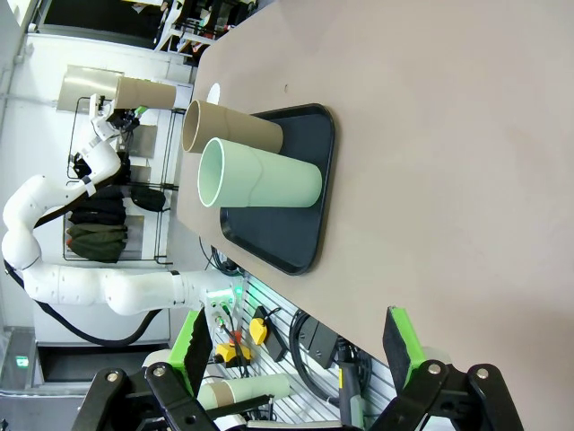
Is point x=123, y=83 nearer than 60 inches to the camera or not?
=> Yep.
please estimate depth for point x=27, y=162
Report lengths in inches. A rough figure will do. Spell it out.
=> One hundred twenty-one inches.
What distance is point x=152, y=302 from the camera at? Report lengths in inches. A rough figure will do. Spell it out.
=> Thirty-four inches.
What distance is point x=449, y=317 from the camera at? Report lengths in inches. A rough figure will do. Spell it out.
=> Twelve inches.
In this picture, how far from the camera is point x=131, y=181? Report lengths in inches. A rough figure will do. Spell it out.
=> One hundred fifty-one inches.
